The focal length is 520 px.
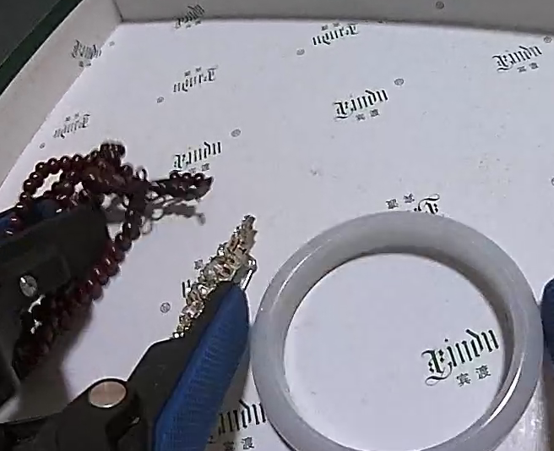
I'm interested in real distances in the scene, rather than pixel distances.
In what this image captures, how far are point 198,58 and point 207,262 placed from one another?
0.321 feet

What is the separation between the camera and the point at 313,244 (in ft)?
0.45

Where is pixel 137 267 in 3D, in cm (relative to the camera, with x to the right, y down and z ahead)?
(-4.4, 1.4, 15.8)

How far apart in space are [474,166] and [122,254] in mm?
112

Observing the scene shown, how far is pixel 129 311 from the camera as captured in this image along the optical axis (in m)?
0.15

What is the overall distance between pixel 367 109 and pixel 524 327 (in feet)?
0.29

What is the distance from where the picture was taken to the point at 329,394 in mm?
121

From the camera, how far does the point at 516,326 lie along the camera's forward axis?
11.0cm

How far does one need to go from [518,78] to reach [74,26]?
197mm

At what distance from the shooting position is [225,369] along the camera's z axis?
11.2cm

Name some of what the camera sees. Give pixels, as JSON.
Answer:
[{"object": "white bangle", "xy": [397, 351]}]

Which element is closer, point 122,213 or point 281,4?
point 122,213

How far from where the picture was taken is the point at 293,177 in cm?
16.0

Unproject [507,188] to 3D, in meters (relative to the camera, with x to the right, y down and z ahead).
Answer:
(0.064, -0.010, 0.135)

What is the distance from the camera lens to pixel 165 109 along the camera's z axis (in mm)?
196

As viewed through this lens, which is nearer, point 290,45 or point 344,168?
point 344,168

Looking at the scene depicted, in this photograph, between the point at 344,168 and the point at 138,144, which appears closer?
the point at 344,168

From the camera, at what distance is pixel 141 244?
0.533ft
